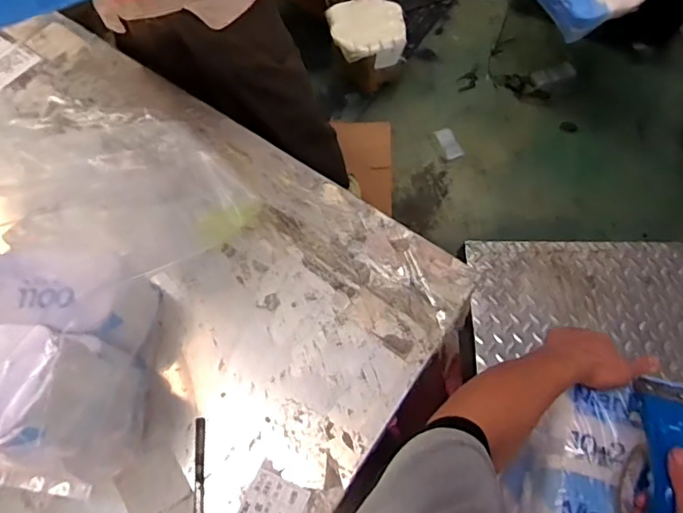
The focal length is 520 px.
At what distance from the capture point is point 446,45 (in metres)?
2.036

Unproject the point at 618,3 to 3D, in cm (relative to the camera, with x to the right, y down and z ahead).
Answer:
(84.3, -76.9, 146.4)

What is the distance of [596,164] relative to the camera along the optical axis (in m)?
1.920

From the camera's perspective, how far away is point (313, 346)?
30.62 inches

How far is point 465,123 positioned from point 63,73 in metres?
1.398

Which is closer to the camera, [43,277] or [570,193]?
[43,277]

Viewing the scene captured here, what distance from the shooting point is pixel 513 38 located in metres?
2.090

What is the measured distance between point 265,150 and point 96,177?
0.926ft

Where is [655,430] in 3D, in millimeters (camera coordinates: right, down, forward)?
(325, 179, 530)

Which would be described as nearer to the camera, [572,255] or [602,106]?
[572,255]

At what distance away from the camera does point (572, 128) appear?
1.943m

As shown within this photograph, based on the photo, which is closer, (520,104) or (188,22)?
(188,22)

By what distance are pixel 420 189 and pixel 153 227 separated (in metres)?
1.152

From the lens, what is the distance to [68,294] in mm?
685

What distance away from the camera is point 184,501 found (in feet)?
2.313

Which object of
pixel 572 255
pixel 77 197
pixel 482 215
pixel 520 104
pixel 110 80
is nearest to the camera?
pixel 77 197

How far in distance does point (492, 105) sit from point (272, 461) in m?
1.662

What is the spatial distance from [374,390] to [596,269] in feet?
2.286

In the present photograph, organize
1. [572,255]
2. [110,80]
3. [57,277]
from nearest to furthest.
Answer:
[57,277] < [110,80] < [572,255]

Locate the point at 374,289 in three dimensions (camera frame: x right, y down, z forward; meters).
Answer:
(0.052, 0.049, 0.811)

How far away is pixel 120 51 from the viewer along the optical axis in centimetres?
105.2

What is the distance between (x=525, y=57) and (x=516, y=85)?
215 mm

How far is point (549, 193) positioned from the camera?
1.902 m
